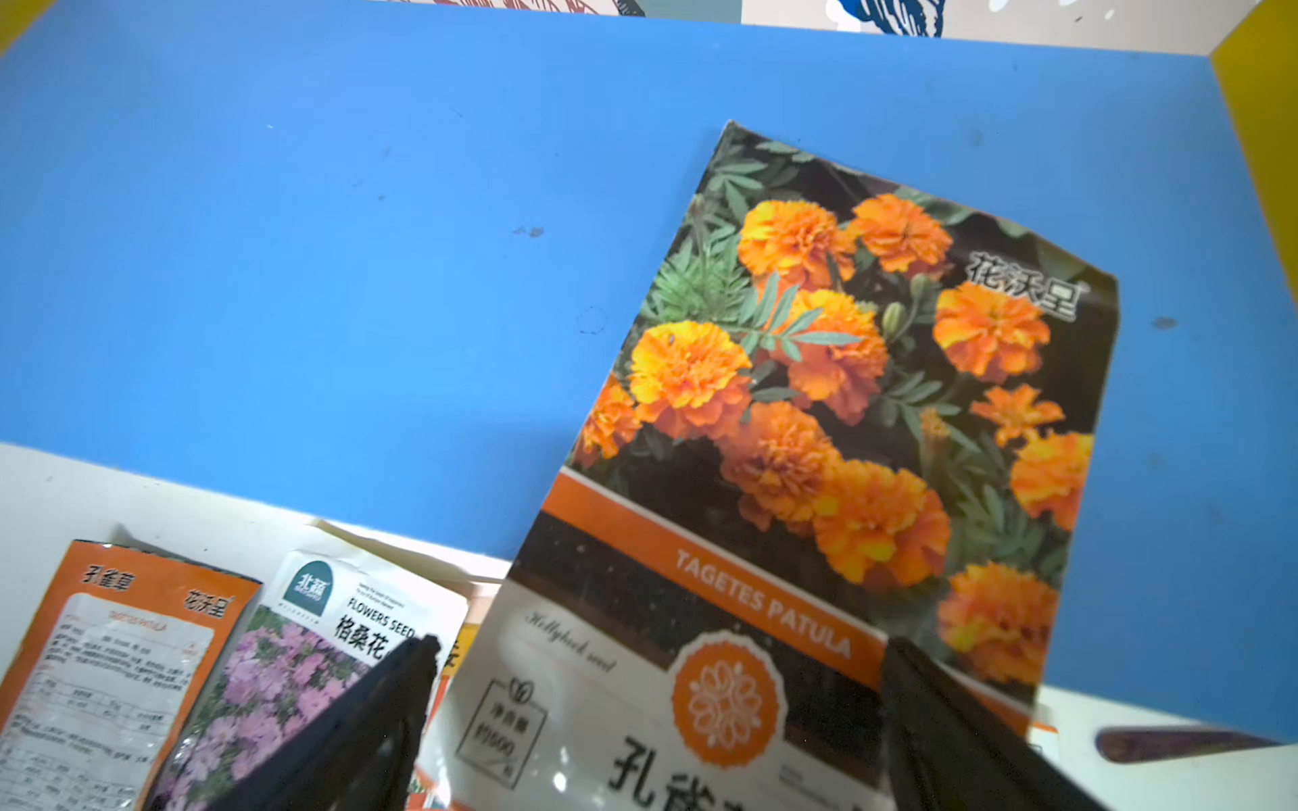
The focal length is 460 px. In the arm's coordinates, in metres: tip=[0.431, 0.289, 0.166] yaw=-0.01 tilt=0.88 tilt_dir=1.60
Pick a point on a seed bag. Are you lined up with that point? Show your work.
Seed bag: pixel (844, 422)
Where the gripper would land if lowered vertically: (654, 659)
Offset right in the picture: about 0.047 m
Offset up in the picture: about 0.050 m
Picture right, in the arm's axes = (cos(yaw), sin(yaw)) = (cos(-0.01), sin(-0.01)) = (1.000, -0.010)
Picture up, in the arm's axes = (-sin(yaw), cos(yaw)) = (0.010, 1.000)
Move = offset right * picture right + offset up * picture up = 0.047 * (1.000, -0.010) + 0.050 * (0.010, 1.000) = (0.048, 0.050) m
Target = tip + move = (0.431, 0.289) + (0.048, 0.050) = (0.479, 0.339) m
Length of the move = sqrt(0.048^2 + 0.050^2) = 0.069 m
Lined up (within 0.02 m)? 0.069 >= 0.02, so no
